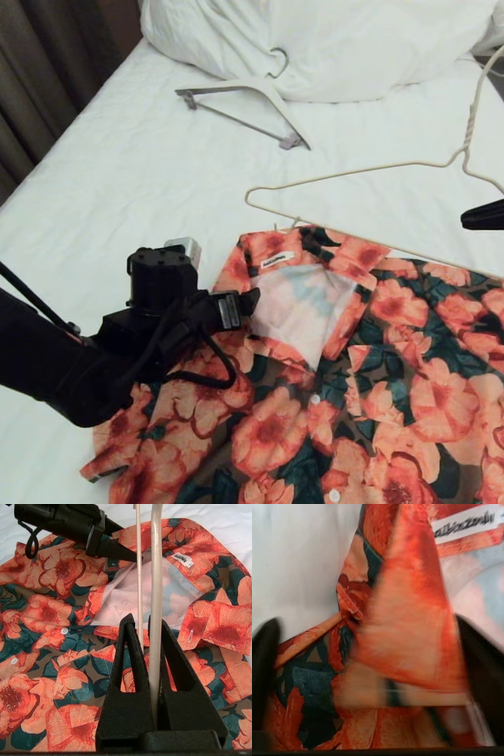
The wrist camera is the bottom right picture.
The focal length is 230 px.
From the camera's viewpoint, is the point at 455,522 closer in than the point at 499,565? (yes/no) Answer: Yes.
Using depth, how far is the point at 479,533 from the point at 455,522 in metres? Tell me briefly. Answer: Somewhere around 0.019 m.
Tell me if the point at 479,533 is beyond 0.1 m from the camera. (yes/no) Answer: Yes.
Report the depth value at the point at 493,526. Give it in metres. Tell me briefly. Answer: Roughly 0.169 m.
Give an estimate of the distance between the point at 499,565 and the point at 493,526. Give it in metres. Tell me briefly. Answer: Around 0.036 m, point to point.
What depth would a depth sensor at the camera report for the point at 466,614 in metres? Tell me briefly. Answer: Maybe 0.175 m.
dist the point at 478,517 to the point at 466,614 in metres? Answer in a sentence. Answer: They're about 0.065 m apart.
